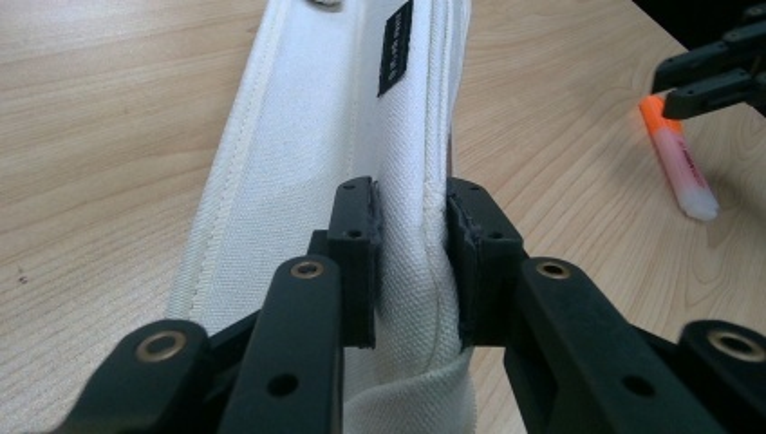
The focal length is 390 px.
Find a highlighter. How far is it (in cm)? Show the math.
Location: (694, 198)
Opposite edges: (663, 165), (689, 153)
Span in pixels = sqrt((689 - 663)**2 + (165 - 153)**2) = 29 px
True span ~ 2.1 cm
Distance from the camera = focal length * true span / span in pixels = 390 * 2.1 / 29 = 28.2 cm
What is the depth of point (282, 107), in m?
0.193
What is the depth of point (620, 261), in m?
0.240
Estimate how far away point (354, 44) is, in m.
0.227
